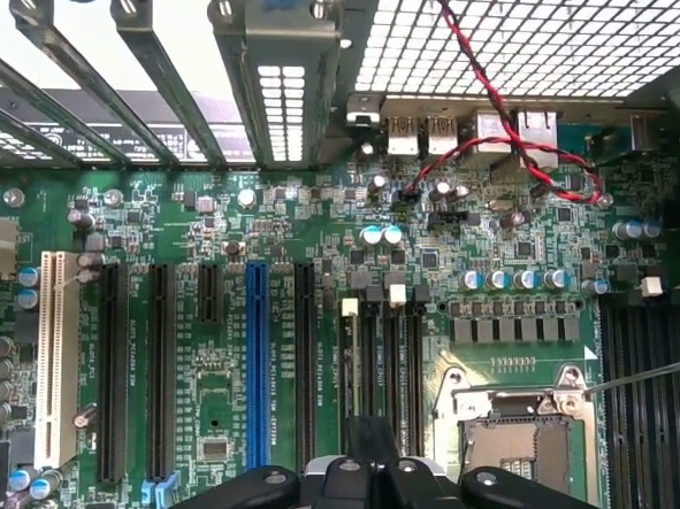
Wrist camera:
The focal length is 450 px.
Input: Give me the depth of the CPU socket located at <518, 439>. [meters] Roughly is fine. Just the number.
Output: 0.20
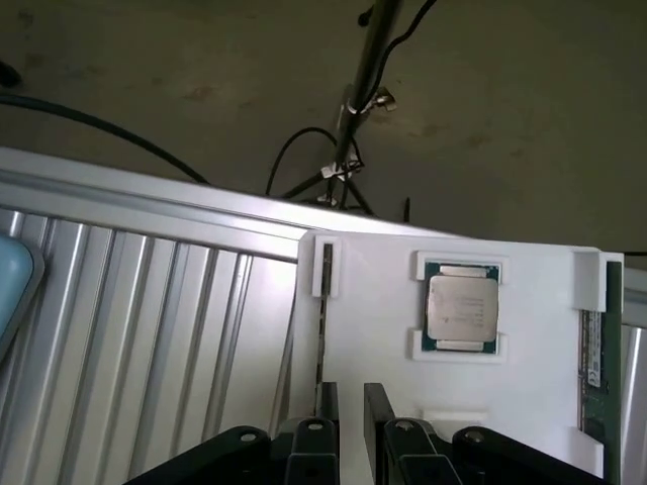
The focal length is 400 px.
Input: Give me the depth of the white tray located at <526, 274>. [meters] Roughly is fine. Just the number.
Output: 0.25
